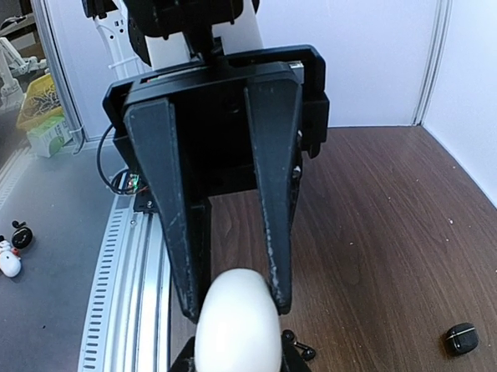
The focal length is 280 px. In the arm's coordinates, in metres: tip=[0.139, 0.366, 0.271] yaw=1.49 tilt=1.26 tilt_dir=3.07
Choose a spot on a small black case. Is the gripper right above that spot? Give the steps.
Small black case: at (460, 338)
Where the gripper would land: (238, 349)
Error right in the picture ≈ 0.297 m
Error up in the picture ≈ 0.040 m
Picture right, in the arm's axes = (cos(yaw), sin(yaw)) = (cos(1.49), sin(1.49)) = (0.081, 0.997)
Picture up, in the arm's axes = (-sin(yaw), cos(yaw)) = (-0.997, 0.081)
Move = error right × picture right + error up × picture up = 0.297 × (0.081, 0.997) + 0.040 × (-0.997, 0.081) = (-0.016, 0.299) m
Target = tip + move = (0.139, 0.366) + (-0.016, 0.299) = (0.123, 0.665) m
Distance to move = √((-0.016)² + 0.299²) = 0.299 m
Lined up (within 0.02 m)? 0.299 ≥ 0.02, so no
